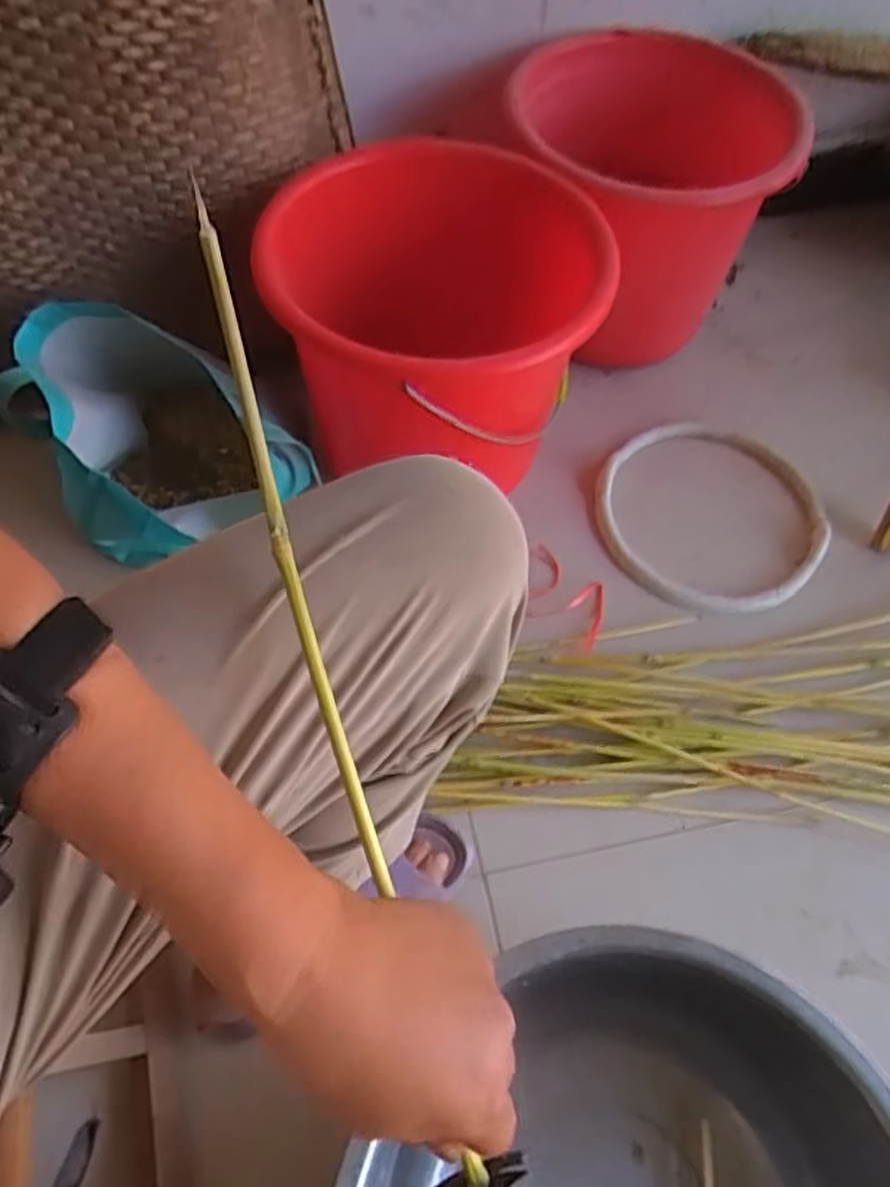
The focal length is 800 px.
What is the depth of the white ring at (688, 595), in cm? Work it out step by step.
Edge pixels: (594, 518), (828, 518)
Real size ≈ 27.3 cm
Apparent size = 828 − 594 = 234 px
Depth = focal length × real size ÷ apparent size = 800 × 27.3 ÷ 234 = 93.3 cm
